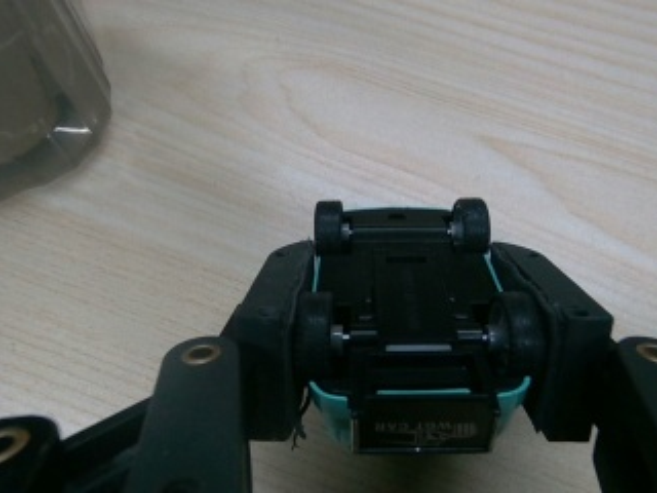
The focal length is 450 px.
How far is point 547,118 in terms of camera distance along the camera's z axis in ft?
0.475

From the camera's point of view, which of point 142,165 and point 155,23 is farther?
point 155,23

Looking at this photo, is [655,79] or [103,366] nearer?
[103,366]

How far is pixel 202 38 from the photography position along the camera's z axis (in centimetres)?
16.0

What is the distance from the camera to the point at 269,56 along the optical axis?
156mm

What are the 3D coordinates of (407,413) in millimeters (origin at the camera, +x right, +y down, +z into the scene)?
(10, 22, 57)

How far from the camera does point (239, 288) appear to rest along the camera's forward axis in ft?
0.400

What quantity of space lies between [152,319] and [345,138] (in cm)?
7.7

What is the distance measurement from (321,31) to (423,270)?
11.7 centimetres

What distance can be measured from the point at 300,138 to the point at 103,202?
6.0 centimetres

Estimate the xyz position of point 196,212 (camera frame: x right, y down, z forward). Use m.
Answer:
(-0.038, -0.010, 0.132)

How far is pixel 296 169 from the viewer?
5.40 inches

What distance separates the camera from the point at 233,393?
5.7 cm

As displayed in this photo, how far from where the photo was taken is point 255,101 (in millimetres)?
148

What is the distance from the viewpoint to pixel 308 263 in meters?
0.085

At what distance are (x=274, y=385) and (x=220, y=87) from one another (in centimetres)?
11.3

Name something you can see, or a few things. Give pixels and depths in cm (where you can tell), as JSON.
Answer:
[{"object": "small teal toy car", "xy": [403, 325], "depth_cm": 6.8}, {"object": "clear container", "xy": [1, 97]}]

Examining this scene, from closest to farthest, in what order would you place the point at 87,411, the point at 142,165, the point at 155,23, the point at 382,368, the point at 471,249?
1. the point at 382,368
2. the point at 471,249
3. the point at 87,411
4. the point at 142,165
5. the point at 155,23
